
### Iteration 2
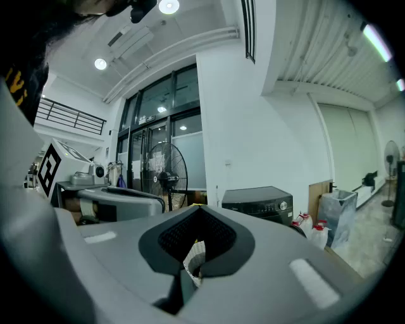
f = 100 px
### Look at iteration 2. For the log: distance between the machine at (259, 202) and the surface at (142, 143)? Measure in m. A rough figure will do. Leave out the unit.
2.9


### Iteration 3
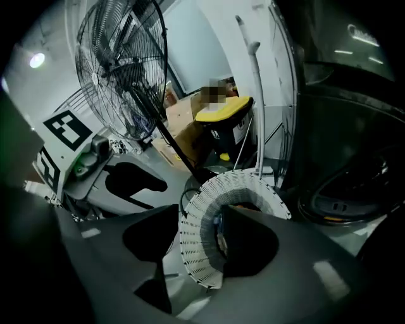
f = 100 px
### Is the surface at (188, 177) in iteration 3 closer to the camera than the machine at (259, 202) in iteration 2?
no

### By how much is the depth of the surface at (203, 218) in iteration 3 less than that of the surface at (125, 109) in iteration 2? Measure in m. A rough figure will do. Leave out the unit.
2.7

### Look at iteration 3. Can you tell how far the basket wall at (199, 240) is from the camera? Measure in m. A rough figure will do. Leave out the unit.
0.4

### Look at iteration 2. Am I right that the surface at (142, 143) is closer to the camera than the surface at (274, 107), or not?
no

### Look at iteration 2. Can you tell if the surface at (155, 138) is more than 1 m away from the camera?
yes

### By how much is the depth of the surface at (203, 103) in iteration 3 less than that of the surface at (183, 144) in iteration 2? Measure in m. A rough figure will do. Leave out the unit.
1.1

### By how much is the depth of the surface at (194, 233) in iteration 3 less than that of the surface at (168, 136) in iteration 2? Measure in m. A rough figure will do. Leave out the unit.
1.8

